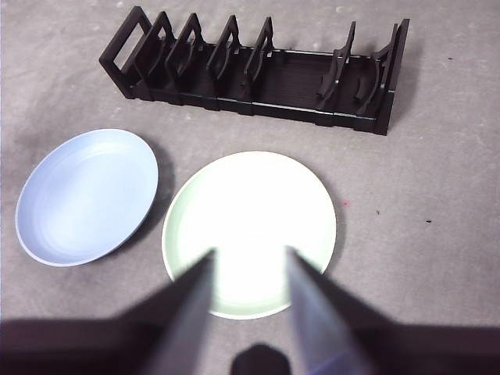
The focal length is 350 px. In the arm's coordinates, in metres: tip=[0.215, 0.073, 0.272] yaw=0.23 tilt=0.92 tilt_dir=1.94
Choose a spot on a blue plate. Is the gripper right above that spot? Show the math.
Blue plate: at (88, 196)
Going straight down, the gripper lands at: (297, 344)
Error right in the image ≈ -0.277 m
Error up in the image ≈ 0.188 m
Image right, in the arm's axes = (cos(yaw), sin(yaw)) = (cos(0.23), sin(0.23)) = (0.974, 0.228)
Image up, in the arm's axes = (-sin(yaw), cos(yaw)) = (-0.228, 0.974)
Move = error right · image right + error up · image up = -0.277 · (0.974, 0.228) + 0.188 · (-0.228, 0.974) = (-0.313, 0.120) m
Target = tip + move = (0.215, 0.073) + (-0.313, 0.120) = (-0.098, 0.193) m
Length of the move = √((-0.313)² + 0.120²) = 0.335 m
Lined up (within 0.02 m)? 0.335 ≥ 0.02, so no
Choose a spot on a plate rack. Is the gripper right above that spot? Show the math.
Plate rack: at (258, 70)
Going straight down, the gripper lands at: (297, 344)
Error right in the image ≈ -0.036 m
Error up in the image ≈ 0.354 m
Image right, in the arm's axes = (cos(yaw), sin(yaw)) = (cos(0.23), sin(0.23)) = (0.974, 0.228)
Image up, in the arm's axes = (-sin(yaw), cos(yaw)) = (-0.228, 0.974)
Move = error right · image right + error up · image up = -0.036 · (0.974, 0.228) + 0.354 · (-0.228, 0.974) = (-0.116, 0.337) m
Target = tip + move = (0.215, 0.073) + (-0.116, 0.337) = (0.099, 0.410) m
Length of the move = √((-0.116)² + 0.337²) = 0.356 m
Lined up (within 0.02 m)? 0.356 ≥ 0.02, so no
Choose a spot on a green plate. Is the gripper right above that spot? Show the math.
Green plate: at (250, 226)
Going straight down, the gripper lands at: (297, 344)
Error right in the image ≈ -0.050 m
Error up in the image ≈ 0.129 m
Image right, in the arm's axes = (cos(yaw), sin(yaw)) = (cos(0.23), sin(0.23)) = (0.974, 0.228)
Image up, in the arm's axes = (-sin(yaw), cos(yaw)) = (-0.228, 0.974)
Move = error right · image right + error up · image up = -0.050 · (0.974, 0.228) + 0.129 · (-0.228, 0.974) = (-0.078, 0.114) m
Target = tip + move = (0.215, 0.073) + (-0.078, 0.114) = (0.137, 0.187) m
Length of the move = √((-0.078)² + 0.114²) = 0.138 m
Lined up (within 0.02 m)? 0.138 ≥ 0.02, so no
